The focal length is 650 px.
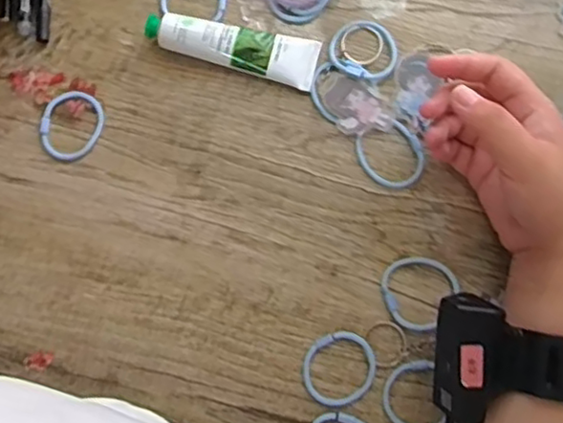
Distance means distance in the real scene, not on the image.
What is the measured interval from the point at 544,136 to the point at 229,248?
217mm

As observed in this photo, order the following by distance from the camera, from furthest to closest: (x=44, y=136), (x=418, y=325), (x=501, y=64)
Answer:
(x=44, y=136)
(x=418, y=325)
(x=501, y=64)

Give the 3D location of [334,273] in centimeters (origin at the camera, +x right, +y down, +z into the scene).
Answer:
(3.6, 4.2, 44.4)

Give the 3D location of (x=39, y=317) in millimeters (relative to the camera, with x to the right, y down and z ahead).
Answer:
(-164, 71, 455)

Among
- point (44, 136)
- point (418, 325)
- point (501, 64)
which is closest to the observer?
point (501, 64)

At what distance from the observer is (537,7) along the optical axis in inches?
17.86

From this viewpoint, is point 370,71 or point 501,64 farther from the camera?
point 370,71

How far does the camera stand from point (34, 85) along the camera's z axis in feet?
1.569

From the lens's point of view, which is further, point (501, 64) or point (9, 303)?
point (9, 303)

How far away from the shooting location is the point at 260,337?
0.441 meters

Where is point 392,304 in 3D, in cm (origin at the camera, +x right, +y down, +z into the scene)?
(7.4, 6.1, 43.1)

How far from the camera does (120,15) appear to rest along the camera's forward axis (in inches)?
18.95

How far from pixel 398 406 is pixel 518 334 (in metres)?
0.100

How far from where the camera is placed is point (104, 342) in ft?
1.475

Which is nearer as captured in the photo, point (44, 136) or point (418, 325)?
point (418, 325)

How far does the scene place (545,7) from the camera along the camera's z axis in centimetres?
45.4

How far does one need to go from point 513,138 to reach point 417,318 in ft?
0.466

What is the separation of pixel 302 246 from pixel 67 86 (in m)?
0.207

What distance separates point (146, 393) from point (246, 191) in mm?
149

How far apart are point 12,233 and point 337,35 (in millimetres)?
268

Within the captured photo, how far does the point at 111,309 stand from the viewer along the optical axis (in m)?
0.452

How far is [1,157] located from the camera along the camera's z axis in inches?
18.63

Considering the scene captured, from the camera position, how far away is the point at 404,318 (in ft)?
1.416
